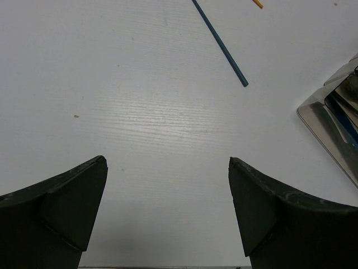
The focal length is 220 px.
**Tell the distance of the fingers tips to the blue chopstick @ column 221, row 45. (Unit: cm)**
My estimate: 29.5 cm.

